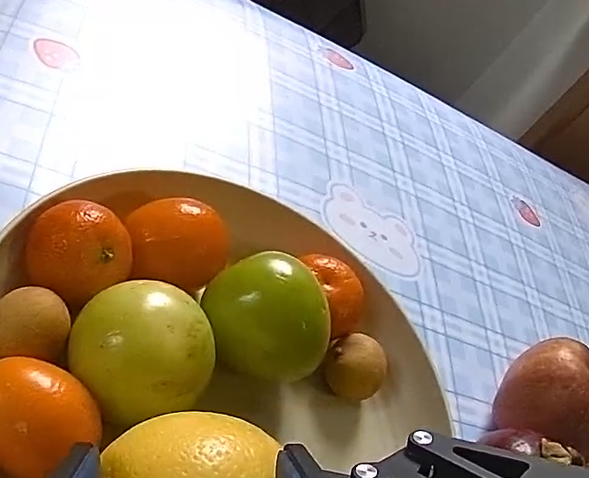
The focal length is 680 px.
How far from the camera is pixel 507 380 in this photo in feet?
1.002

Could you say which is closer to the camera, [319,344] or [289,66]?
[319,344]

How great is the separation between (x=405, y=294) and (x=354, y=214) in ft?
0.164

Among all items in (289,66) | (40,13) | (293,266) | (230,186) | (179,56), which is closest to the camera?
(293,266)

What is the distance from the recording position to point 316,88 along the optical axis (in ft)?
1.329

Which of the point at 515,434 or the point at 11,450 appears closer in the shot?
the point at 11,450

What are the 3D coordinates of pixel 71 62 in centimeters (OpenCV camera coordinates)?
(-10.4, -8.5, 29.6)

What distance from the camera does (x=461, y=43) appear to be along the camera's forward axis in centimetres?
122.6

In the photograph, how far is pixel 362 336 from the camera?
26.1 cm

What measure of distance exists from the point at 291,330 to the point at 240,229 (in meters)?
0.056

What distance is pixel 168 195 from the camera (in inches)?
9.67

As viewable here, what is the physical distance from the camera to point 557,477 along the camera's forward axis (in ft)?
0.648

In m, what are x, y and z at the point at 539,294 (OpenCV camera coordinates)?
(0.157, 0.033, 0.404)

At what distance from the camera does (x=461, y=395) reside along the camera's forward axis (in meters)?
0.310

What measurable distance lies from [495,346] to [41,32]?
28.4cm

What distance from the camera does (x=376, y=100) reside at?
43.9cm

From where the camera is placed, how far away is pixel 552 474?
19.8cm

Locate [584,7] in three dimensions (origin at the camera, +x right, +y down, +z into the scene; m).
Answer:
(0.439, -0.346, 0.887)

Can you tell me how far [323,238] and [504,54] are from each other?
1.041 m

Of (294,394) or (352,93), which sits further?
(352,93)

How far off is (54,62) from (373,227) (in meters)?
0.180

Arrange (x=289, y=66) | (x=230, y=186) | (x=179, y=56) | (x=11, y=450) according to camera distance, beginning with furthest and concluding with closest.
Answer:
(x=289, y=66) > (x=179, y=56) > (x=230, y=186) > (x=11, y=450)

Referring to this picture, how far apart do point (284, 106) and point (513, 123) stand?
23.33 inches
